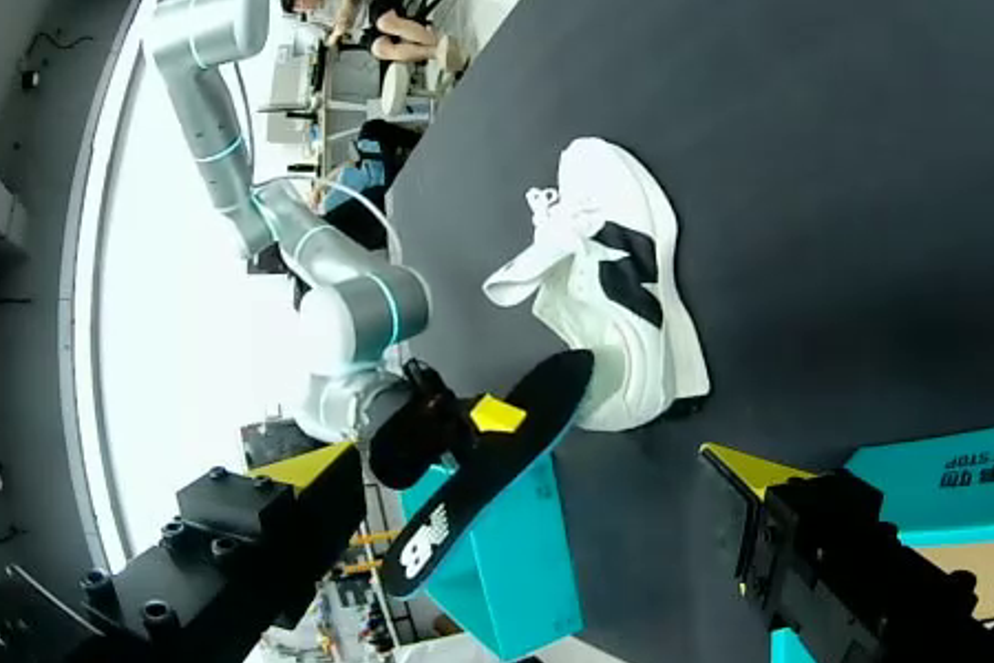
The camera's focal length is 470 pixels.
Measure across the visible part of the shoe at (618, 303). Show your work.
Actual size ≈ 24.2 cm
Edges: (536, 190), (685, 396)
Apparent size = √((685 - 536)² + (396 - 190)²) = 254 px
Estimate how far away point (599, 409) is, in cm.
36.2
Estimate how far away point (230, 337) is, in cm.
269.5
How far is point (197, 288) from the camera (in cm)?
264.3
